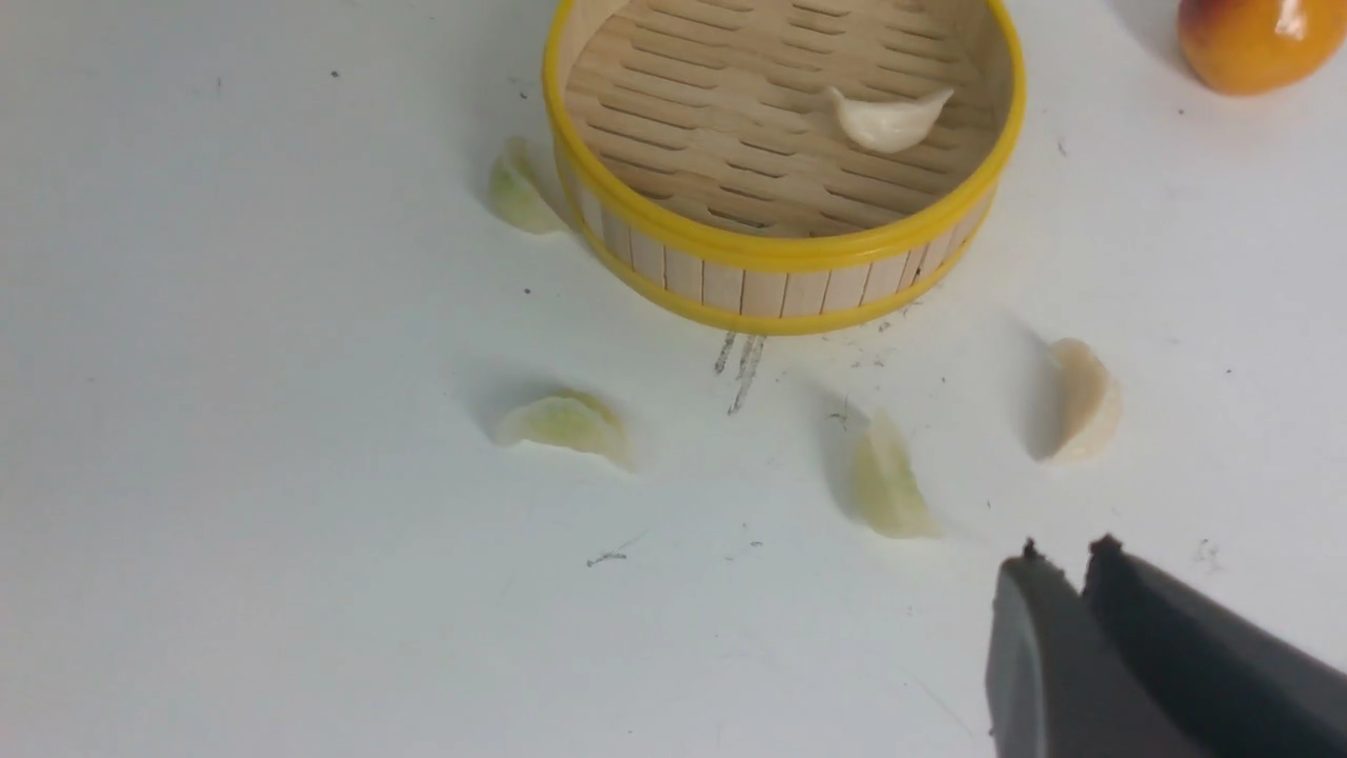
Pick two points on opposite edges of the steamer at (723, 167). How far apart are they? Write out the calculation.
Physical size ≈ 19.9 cm
Endpoints: (557, 167), (1004, 167)
Apparent size = 1004 - 557 = 447 px
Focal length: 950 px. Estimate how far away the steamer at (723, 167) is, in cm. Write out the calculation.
Depth = focal length × physical size / apparent size = 950 × 19.9 / 447 = 42.3 cm
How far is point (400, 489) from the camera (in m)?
0.41
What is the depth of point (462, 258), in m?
0.47
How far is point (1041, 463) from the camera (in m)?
0.42
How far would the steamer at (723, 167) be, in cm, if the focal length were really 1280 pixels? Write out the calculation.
Depth = focal length × physical size / apparent size = 1280 × 19.9 / 447 = 57.0 cm
